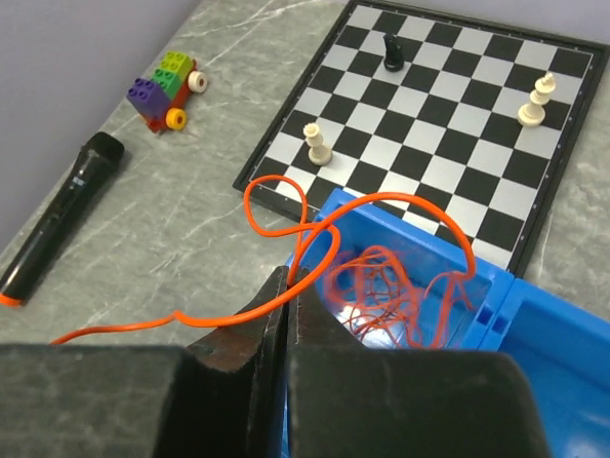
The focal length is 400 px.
<question>Pixel (567, 54) is how far from pixel (445, 127)?
A: 34.8 centimeters
B: 76.0 centimeters
C: 166.1 centimeters
D: 15.9 centimeters</question>
<answer>D</answer>
<question>Pixel (32, 13) is how far from pixel (165, 196)?
A: 9.7 centimeters
B: 27.0 centimeters
C: 16.2 centimeters
D: 44.9 centimeters</question>
<answer>B</answer>
<question>Pixel (51, 235) is how far from pixel (448, 341)?
A: 47.8 centimeters
B: 27.6 centimeters</question>
<answer>A</answer>
<question>What depth would a depth sensor at the camera report for pixel (122, 26)?
A: 27.3 centimeters
B: 58.6 centimeters
C: 12.7 centimeters
D: 125.7 centimeters</question>
<answer>B</answer>
<question>Can you tell how far pixel (51, 235) is from the camera?
A: 50.2 centimeters
B: 106.1 centimeters</question>
<answer>A</answer>
<question>How far off is pixel (165, 196) from whoever took this picture?
A: 28.2 centimeters
B: 51.3 centimeters</question>
<answer>B</answer>
<question>Is it the case that pixel (448, 341) lies farther from the camera than pixel (32, 13)?
A: Yes
B: No</question>
<answer>B</answer>
